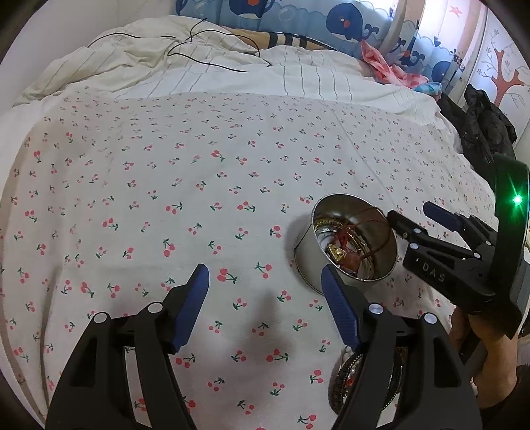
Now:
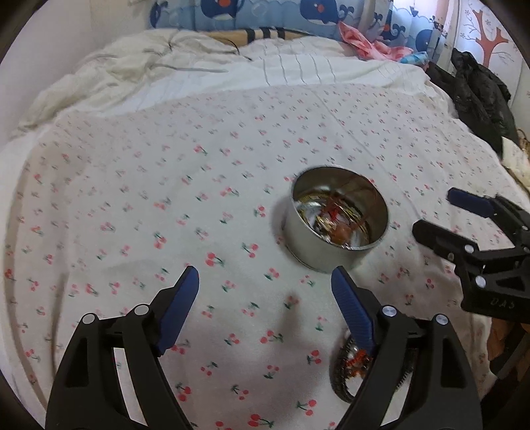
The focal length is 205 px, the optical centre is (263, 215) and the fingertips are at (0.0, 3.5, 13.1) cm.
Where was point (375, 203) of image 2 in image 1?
[385, 237]
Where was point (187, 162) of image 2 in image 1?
[201, 165]
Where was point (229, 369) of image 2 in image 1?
[236, 385]
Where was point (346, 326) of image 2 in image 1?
[344, 347]
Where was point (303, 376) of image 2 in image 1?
[305, 393]
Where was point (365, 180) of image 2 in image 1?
[378, 213]
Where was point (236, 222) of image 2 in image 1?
[250, 239]
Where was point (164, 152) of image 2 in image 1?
[177, 150]
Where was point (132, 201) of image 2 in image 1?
[140, 199]
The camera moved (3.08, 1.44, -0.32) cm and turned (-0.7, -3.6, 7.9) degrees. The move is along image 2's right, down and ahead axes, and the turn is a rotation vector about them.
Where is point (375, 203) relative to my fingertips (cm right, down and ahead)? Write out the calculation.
Match in image 1: (385, 237)
Lens distortion: too large to triangulate
Depth ≈ 19.0 cm
Right of the camera ≈ 11.7 cm
Down from the camera ≈ -1.3 cm
Offset = (right, down, depth) - fingertips = (11.7, -1.3, 19.0) - (0.0, 3.5, 13.1) = (11.7, -4.8, 5.9) cm
Would closing now pinch that exact spot? no
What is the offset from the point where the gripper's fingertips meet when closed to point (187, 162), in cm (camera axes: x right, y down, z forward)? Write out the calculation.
Match in image 1: (201, 165)
Lens distortion: too large to triangulate
Depth ≈ 24.8 cm
Right of the camera ≈ -10.0 cm
Down from the camera ≈ -7.0 cm
Offset = (right, down, depth) - fingertips = (-10.0, -7.0, 24.8) - (0.0, 3.5, 13.1) = (-10.0, -10.5, 11.7) cm
Would closing now pinch that exact spot? no
